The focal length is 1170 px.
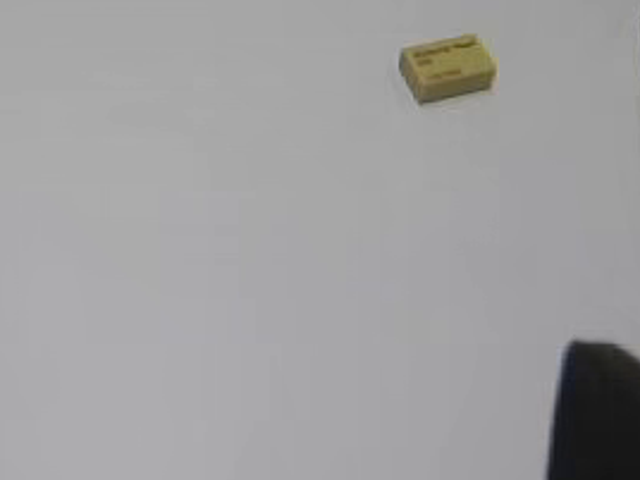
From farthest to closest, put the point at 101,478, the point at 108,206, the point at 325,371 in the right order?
the point at 108,206 → the point at 325,371 → the point at 101,478

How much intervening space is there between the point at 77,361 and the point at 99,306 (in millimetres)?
22

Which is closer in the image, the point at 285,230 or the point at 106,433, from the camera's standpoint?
the point at 106,433

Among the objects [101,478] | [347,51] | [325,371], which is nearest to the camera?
[101,478]

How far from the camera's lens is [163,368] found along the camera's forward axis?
386 mm

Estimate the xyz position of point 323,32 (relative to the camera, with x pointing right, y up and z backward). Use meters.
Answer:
(0.002, 0.086, -0.483)

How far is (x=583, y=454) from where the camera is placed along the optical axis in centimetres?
11.5

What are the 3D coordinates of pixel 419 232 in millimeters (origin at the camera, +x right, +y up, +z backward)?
(35, 3, -428)

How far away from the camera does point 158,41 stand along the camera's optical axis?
47.1cm

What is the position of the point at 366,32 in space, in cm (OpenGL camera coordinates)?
(2.0, 8.6, -48.4)

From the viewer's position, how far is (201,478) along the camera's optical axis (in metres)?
0.366

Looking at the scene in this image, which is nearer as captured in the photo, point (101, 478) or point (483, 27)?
point (101, 478)

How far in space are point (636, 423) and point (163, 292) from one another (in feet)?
1.012

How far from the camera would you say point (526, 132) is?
46.0cm

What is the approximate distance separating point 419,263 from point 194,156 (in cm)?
9.2

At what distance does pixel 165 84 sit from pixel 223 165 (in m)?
0.047

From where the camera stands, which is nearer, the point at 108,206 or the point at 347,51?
the point at 108,206

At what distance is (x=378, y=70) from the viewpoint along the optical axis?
47.2 cm

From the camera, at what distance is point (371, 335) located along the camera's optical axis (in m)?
0.401

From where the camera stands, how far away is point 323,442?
14.84 inches

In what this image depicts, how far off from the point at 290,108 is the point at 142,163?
64 millimetres

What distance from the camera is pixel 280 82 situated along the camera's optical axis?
46.4 cm

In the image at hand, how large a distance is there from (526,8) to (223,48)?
0.131m
